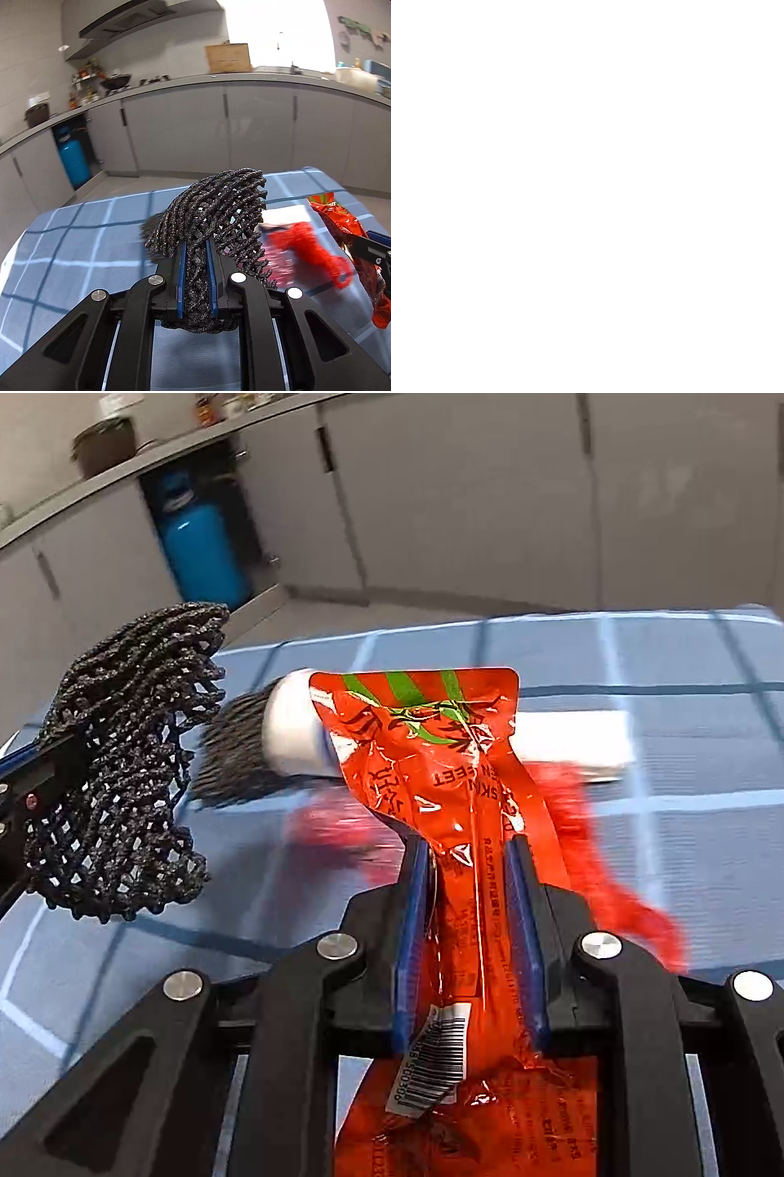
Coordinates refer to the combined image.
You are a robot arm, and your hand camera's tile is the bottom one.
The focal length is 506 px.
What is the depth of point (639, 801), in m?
0.275
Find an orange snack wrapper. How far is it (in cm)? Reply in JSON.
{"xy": [453, 763], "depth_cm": 13.8}
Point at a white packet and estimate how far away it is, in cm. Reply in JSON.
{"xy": [581, 739], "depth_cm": 29.8}
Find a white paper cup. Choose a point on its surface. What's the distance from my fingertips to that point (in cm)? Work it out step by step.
Where the fingertips would meet: pixel (465, 866), depth ≈ 12.9 cm
White paper cup: pixel (293, 735), depth ≈ 29.1 cm
Ahead = object depth - fingertip depth = 29.1 - 12.9 = 16.2 cm
Right of the fingertips ≈ -10.1 cm
Down from the fingertips ≈ -3.1 cm
Total distance = √(ahead² + right² + down²) = √(16.2² + (-10.1)² + (-3.1)²) = 19.3 cm
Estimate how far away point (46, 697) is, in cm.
117.2
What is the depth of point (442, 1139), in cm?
8.4
